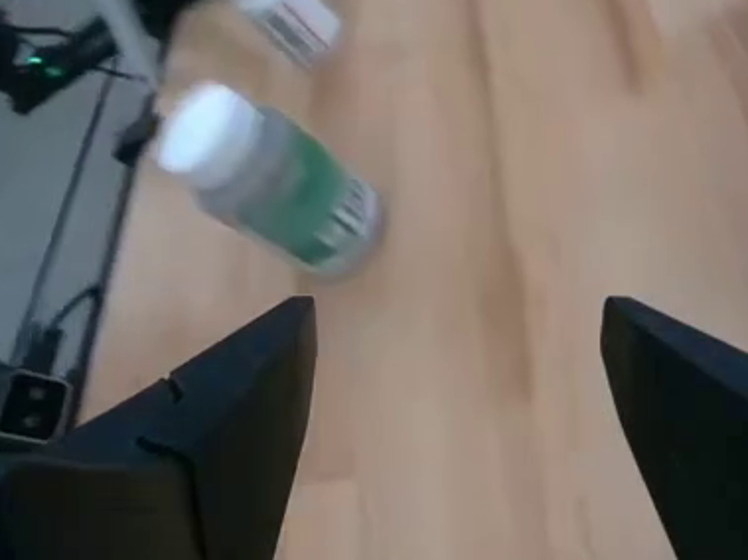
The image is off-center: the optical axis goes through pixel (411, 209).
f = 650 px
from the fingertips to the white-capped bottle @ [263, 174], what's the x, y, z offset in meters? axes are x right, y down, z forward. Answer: -0.077, -0.036, 0.195
